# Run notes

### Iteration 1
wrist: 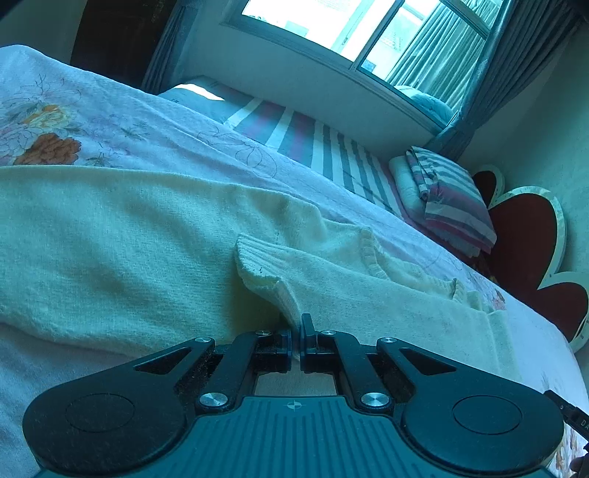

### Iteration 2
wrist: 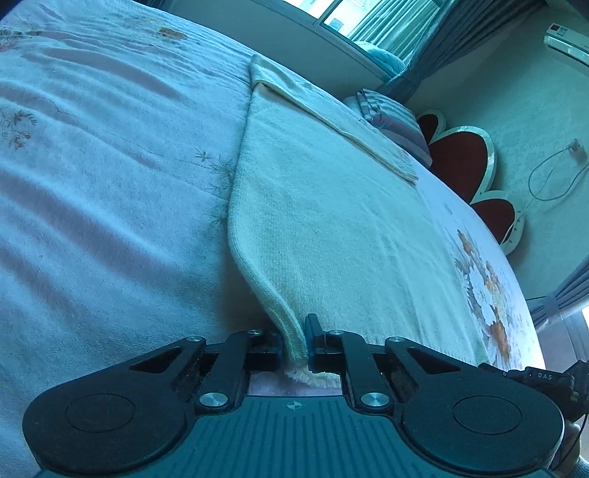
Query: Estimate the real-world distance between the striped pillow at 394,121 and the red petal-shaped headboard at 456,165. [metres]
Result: 0.54 m
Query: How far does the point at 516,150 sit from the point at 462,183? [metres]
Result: 0.46 m
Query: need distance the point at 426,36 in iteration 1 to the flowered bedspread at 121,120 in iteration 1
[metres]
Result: 3.29 m
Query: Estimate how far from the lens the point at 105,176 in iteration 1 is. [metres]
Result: 0.14 m
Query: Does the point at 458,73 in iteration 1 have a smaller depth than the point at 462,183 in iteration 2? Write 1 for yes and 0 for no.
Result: 0
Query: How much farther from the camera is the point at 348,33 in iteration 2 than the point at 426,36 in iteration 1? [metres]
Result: 0.43 m
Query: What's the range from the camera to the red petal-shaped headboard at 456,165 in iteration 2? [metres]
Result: 1.53 m
